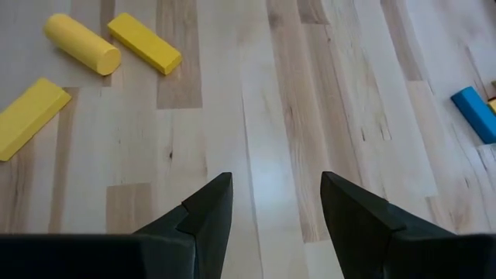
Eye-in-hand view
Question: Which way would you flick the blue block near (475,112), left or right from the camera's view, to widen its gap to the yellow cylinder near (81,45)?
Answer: right

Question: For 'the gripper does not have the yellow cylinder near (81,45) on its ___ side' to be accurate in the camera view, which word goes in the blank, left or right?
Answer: right

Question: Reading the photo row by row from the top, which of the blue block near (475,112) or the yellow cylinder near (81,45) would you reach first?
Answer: the yellow cylinder

